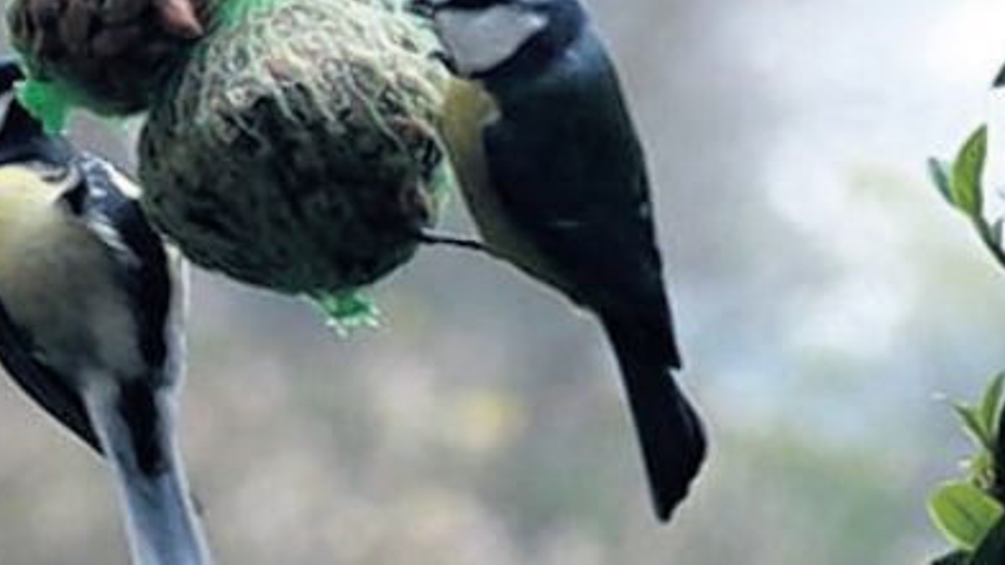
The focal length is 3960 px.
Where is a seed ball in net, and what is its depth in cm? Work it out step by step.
Position in the image: (300, 147)
Opposite edges: (177, 244), (428, 44)
Apparent span = √((428 − 177)² + (244 − 44)²) = 321 px
Actual span ≈ 6.2 cm
Depth = focal length × actual span ÷ apparent span = 3960 × 6.2 ÷ 321 = 76.5 cm
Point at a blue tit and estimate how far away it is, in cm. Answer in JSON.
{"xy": [561, 182], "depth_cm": 75.4}
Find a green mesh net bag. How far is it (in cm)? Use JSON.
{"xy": [310, 42], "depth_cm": 76.0}
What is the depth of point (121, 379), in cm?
83.3
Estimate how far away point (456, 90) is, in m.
0.76
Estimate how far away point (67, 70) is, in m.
0.78
